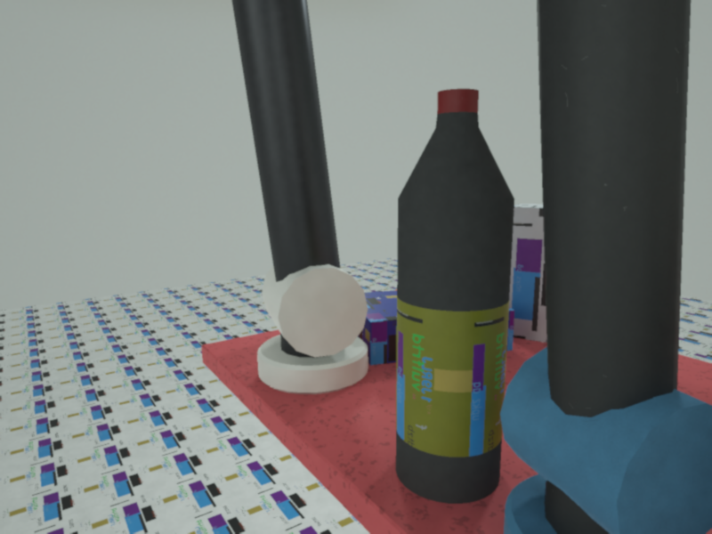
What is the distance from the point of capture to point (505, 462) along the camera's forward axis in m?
0.45

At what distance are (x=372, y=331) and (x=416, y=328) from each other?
0.924 ft

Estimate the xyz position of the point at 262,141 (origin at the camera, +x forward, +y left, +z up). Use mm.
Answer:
(553, 102, 137)

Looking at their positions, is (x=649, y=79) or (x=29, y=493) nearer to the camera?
(x=649, y=79)

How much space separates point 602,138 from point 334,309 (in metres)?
0.38

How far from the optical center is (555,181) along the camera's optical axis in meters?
0.27

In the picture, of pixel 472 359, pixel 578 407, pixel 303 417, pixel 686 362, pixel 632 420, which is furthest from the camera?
pixel 686 362

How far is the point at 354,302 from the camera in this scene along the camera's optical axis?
58.5cm

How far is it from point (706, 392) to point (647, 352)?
0.42 meters

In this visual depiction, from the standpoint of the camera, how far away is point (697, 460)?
0.27m

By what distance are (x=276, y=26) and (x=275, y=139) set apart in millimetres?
113

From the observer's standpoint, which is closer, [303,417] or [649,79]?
[649,79]

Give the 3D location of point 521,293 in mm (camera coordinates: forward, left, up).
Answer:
(749, -245, -39)

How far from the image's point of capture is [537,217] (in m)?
0.72

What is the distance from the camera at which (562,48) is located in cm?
24.4

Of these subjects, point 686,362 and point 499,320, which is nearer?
point 499,320

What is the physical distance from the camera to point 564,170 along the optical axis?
0.844 feet

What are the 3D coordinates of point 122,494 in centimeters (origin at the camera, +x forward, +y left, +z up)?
(183.6, 84.9, -82.6)

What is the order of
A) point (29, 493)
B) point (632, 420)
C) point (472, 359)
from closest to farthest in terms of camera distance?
1. point (632, 420)
2. point (472, 359)
3. point (29, 493)

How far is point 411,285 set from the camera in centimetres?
37.7

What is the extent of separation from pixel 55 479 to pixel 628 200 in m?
2.28

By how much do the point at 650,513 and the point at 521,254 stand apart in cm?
50.7

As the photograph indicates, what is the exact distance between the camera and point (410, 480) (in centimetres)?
40.6
